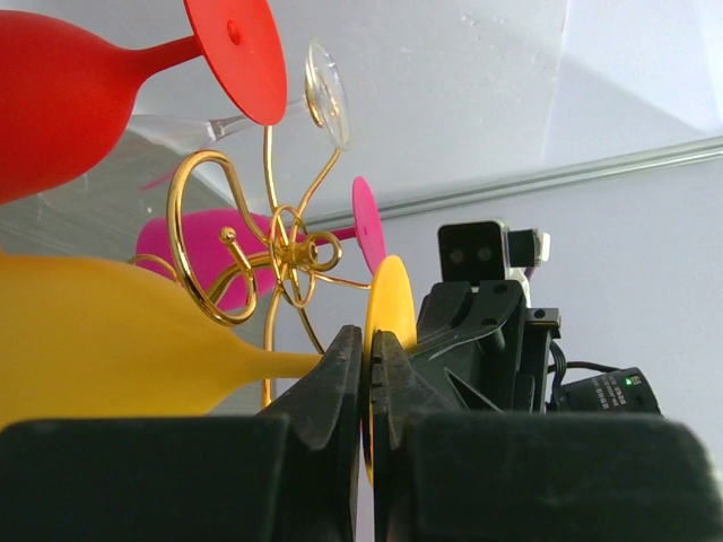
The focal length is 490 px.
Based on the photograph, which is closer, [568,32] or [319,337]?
[568,32]

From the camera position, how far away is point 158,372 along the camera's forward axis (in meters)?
0.164

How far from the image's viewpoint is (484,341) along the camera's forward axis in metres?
0.238

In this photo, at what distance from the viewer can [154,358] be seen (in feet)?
0.539

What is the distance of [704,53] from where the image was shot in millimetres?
649

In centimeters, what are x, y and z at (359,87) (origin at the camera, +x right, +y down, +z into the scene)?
(-0.2, -25.3, 67.3)

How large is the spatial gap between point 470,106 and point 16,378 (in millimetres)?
686

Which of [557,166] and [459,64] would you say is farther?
[557,166]

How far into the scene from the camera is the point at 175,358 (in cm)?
16.5

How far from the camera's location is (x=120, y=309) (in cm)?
17.0

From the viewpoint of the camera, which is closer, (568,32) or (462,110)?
(568,32)

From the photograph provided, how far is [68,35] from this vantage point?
203mm

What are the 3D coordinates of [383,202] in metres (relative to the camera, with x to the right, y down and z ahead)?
(0.046, -0.139, 1.001)

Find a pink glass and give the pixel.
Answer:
(217, 248)

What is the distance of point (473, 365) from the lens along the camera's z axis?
230mm

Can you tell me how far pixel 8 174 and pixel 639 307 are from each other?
0.910 metres

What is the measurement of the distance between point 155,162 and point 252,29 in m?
0.557

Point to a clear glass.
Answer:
[328, 96]

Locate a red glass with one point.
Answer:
[6,102]

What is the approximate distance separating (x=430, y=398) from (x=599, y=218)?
0.935 metres
